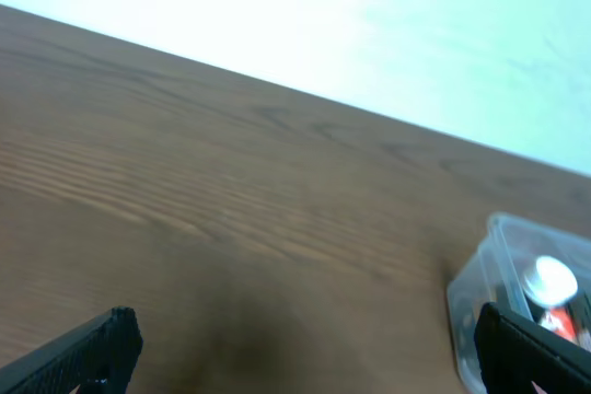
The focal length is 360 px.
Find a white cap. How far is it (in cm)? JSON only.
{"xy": [551, 286], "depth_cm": 24.7}
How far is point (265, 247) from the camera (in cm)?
34.7
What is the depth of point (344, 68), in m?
0.573
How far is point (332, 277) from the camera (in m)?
0.342
